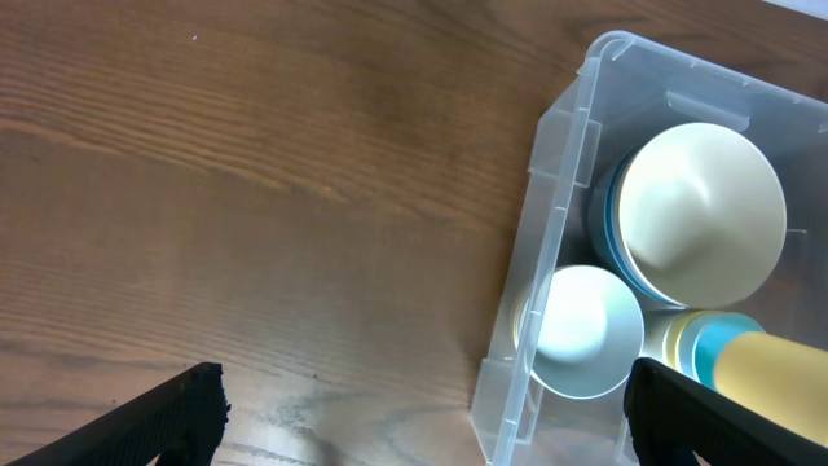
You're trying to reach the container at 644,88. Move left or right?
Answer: right
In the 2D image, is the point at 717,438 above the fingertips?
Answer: no
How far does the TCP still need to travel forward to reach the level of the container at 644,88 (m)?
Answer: 0.338
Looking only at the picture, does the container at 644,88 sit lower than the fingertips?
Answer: no
